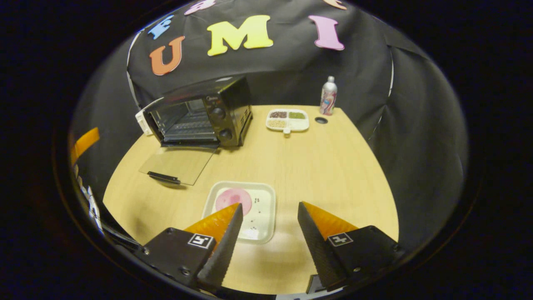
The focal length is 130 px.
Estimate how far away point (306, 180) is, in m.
0.289
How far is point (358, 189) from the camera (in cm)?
24.8
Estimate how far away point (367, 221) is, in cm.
18.2
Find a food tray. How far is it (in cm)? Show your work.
Position in the image: (280, 116)
Endpoints: (265, 120), (309, 122)
Span in pixels = √((309 − 265)² + (122 − 120)²) = 44 px
Actual span ≈ 15.9 cm
Depth = focal length × actual span ÷ span in pixels = 130 × 15.9 ÷ 44 = 47.0 cm
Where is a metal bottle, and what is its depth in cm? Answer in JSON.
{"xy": [328, 97], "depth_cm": 45.1}
